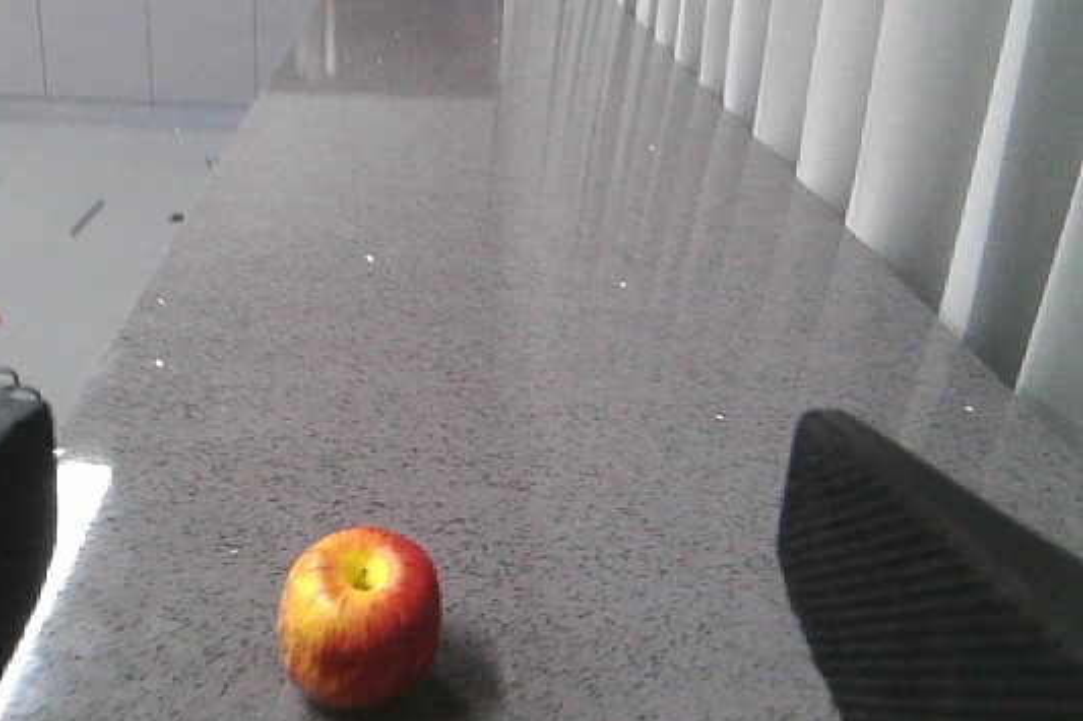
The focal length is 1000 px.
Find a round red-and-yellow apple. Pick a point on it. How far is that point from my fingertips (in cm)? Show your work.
Where the fingertips would meet: at (431, 476), depth ~ 12.0 cm
Round red-and-yellow apple: at (362, 598), depth ~ 42.5 cm
Ahead = object depth - fingertip depth = 42.5 - 12.0 = 30.5 cm
Right of the fingertips ~ -2.9 cm
Down from the fingertips ~ 12.7 cm
Straight-line distance = sqrt(ahead**2 + right**2 + down**2) = sqrt(30.5**2 + (-2.9)**2 + 12.7**2) = 33.2 cm
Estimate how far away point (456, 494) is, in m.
0.592
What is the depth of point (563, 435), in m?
0.653
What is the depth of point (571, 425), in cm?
66.6
